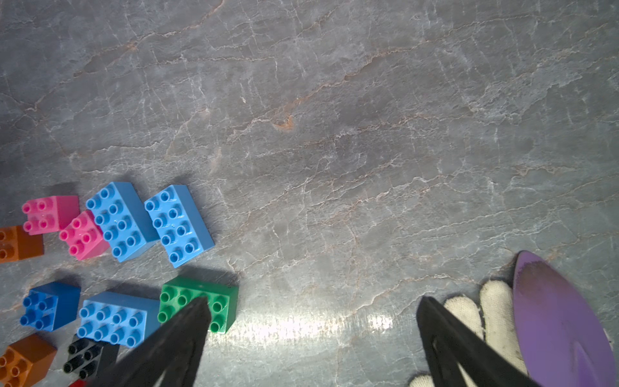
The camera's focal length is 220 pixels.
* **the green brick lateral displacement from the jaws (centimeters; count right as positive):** -11.7
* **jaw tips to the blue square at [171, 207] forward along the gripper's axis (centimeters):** 10.6
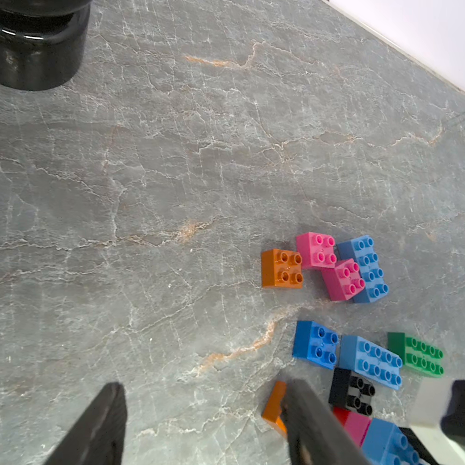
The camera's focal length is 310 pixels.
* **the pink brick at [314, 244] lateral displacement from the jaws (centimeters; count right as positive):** 11.3
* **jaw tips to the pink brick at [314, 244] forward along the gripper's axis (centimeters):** 20.3
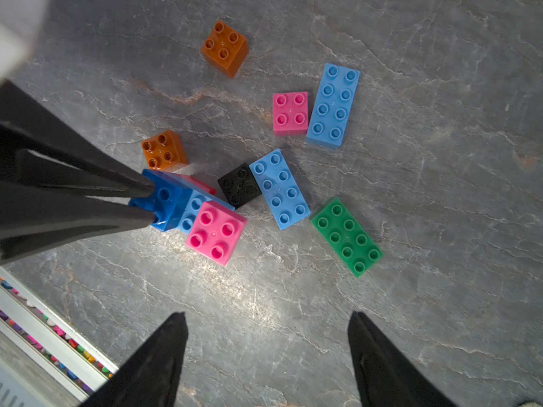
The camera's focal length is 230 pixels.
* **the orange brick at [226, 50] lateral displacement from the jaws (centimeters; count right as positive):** -3.8
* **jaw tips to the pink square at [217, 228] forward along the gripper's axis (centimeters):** 6.8
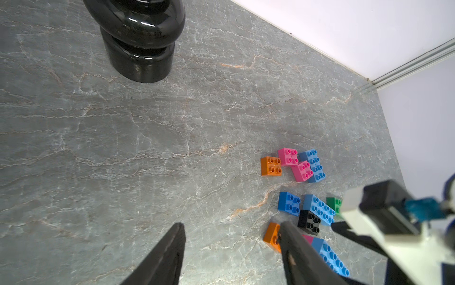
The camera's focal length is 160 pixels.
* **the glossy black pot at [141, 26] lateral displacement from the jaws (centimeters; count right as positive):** -9.6
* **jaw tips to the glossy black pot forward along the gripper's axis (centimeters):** 14.5
